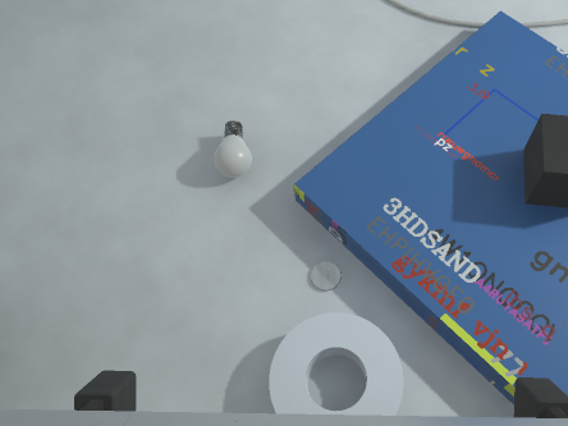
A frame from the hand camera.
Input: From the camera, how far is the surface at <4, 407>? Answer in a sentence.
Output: It's roughly 329 mm from the lens.
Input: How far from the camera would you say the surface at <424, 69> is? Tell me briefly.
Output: Around 401 mm.
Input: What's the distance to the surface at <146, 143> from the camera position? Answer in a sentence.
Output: The depth is 397 mm.
